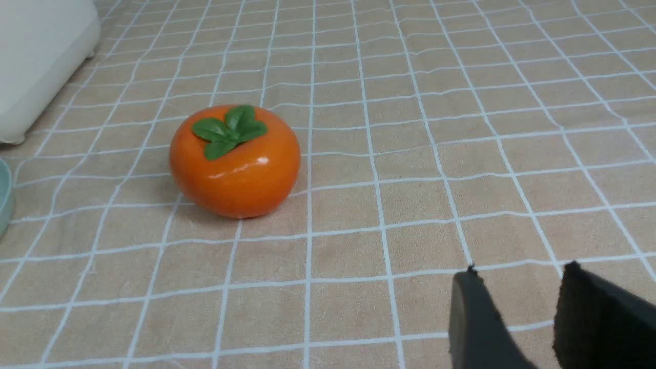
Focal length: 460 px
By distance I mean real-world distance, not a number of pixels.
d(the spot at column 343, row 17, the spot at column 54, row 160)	34.7 centimetres
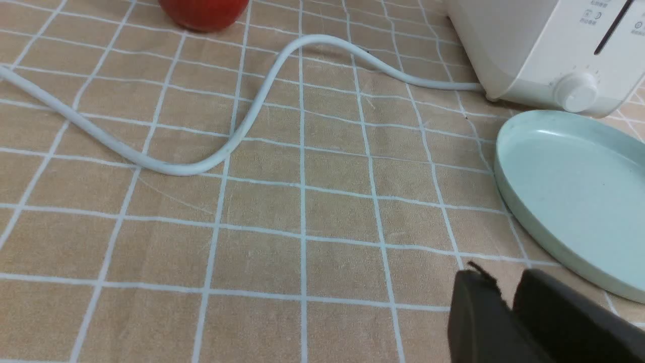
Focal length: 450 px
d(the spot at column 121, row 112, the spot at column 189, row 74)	6.4 centimetres
